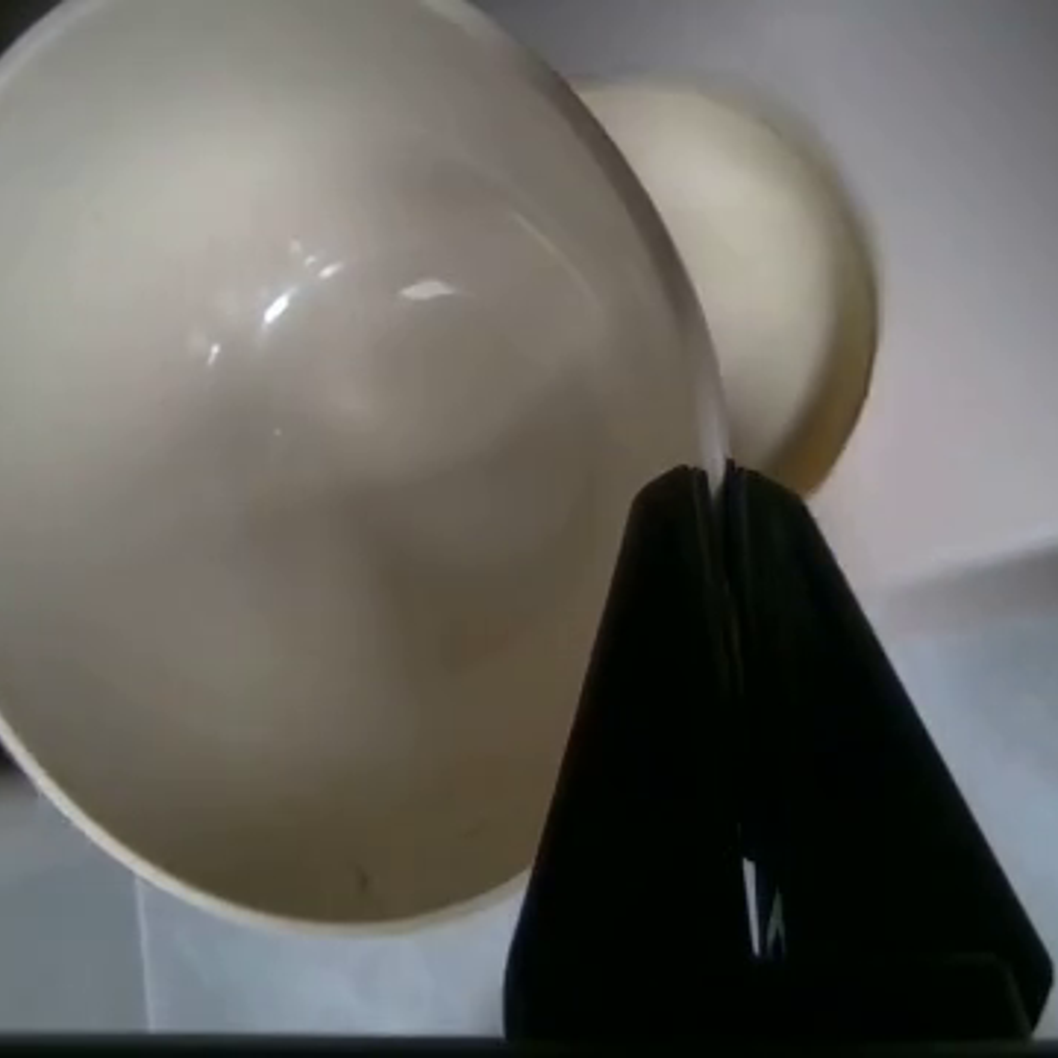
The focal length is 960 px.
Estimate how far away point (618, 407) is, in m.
0.17
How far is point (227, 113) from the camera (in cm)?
16.2
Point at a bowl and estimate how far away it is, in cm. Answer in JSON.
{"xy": [268, 504], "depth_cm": 18.8}
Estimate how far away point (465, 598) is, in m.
0.18
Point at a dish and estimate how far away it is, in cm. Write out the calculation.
Position in the image: (756, 251)
Opposite edges: (688, 82), (842, 444)
Size in pixels = √((842 - 688)² + (444 - 82)²) = 393 px
Physical size ≈ 10.6 cm
Depth = focal length · physical size / size in pixels = 960 · 10.6 / 393 = 25.9 cm
